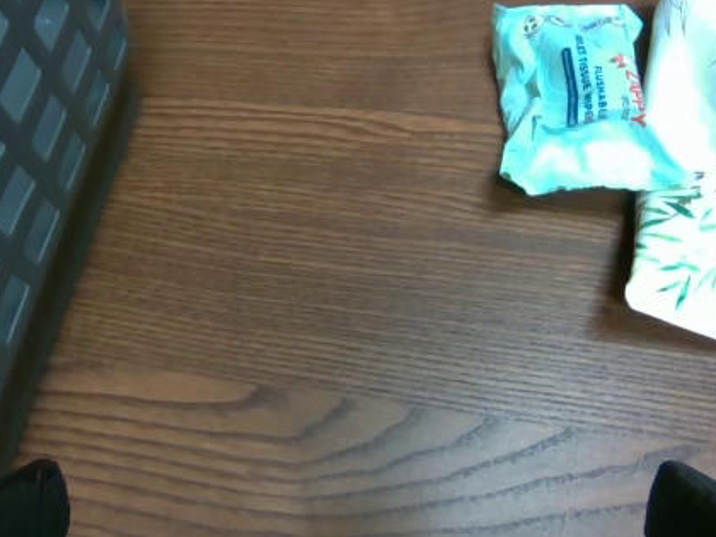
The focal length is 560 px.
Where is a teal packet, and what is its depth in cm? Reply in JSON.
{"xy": [582, 144], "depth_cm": 24.9}
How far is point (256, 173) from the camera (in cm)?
29.8
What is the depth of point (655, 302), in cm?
22.3
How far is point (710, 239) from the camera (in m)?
0.225
